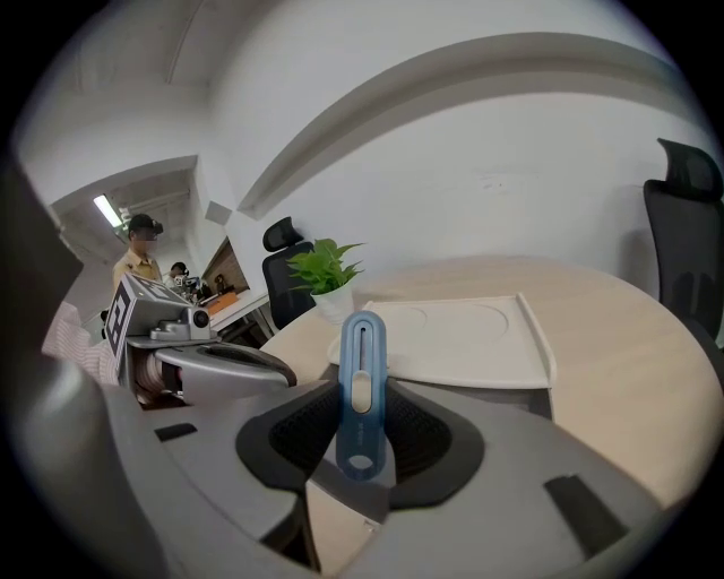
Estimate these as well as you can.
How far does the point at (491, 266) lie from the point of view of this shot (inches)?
19.1 in

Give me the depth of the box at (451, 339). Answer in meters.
0.182 m

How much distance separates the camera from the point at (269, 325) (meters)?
1.926 m

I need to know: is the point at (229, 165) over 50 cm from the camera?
Yes

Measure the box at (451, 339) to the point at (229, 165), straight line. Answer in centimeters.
170.2 cm

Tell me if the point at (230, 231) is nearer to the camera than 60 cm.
No

